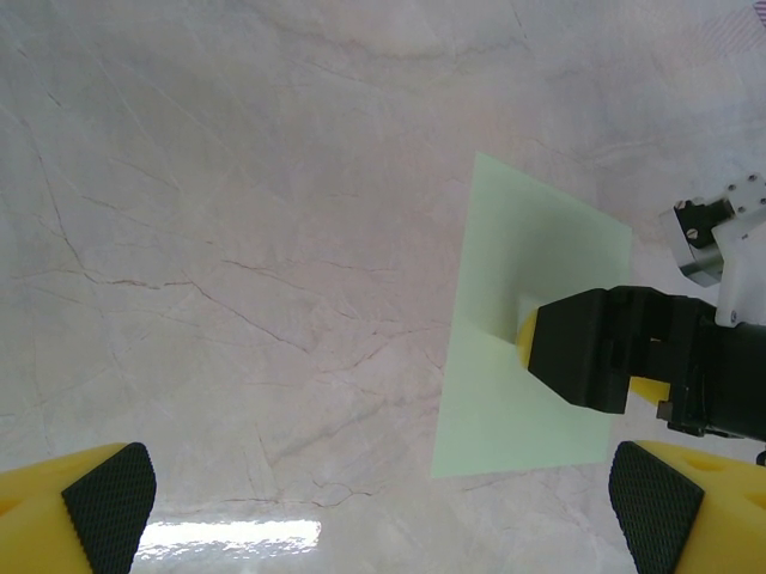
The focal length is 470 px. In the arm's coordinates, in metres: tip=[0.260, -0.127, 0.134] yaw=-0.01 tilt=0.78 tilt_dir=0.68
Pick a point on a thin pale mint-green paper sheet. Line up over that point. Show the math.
Thin pale mint-green paper sheet: pixel (539, 248)
Where the gripper would land: (197, 380)
Error right in the picture ≈ 0.219 m
Error up in the picture ≈ 0.063 m
Picture right, in the arm's axes = (cos(yaw), sin(yaw)) = (cos(-0.01), sin(-0.01)) = (1.000, -0.010)
Picture up, in the arm's axes = (-sin(yaw), cos(yaw)) = (0.010, 1.000)
Move = error right · picture right + error up · picture up = 0.219 · (1.000, -0.010) + 0.063 · (0.010, 1.000) = (0.220, 0.061) m
Target = tip + move = (0.260, -0.127) + (0.220, 0.061) = (0.480, -0.066) m
Length of the move = √(0.220² + 0.061²) = 0.228 m
Already lined up (within 0.02 m)? 0.228 ≥ 0.02, so no
